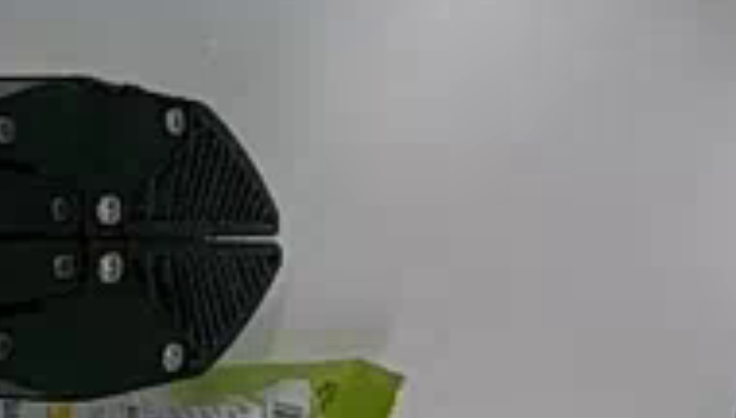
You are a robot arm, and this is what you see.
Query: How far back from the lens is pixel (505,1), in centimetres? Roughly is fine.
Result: 34 centimetres
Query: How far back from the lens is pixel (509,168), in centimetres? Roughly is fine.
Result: 35 centimetres
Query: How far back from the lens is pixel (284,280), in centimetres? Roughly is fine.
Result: 30 centimetres
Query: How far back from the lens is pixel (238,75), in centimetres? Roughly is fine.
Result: 28 centimetres
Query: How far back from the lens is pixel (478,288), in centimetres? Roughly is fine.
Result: 35 centimetres
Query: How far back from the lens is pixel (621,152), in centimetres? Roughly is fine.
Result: 39 centimetres
